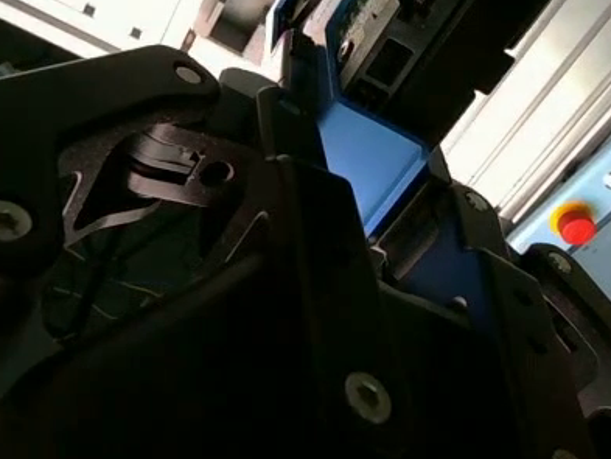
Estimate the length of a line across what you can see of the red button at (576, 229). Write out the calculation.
Real size: about 3.1 cm
Edges: (568, 210), (584, 244)
Size in the image = sqrt((584 - 568)^2 + (244 - 210)^2) = 38 px
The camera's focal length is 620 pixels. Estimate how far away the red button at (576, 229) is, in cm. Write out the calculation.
Distance from the camera = focal length * real size / size in the image = 620 * 3.1 / 38 = 50.6 cm
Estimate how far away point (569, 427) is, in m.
0.077
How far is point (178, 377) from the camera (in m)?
0.066
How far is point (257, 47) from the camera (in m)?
0.482
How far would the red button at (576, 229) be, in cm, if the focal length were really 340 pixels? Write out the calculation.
Distance from the camera = focal length * real size / size in the image = 340 * 3.1 / 38 = 27.7 cm
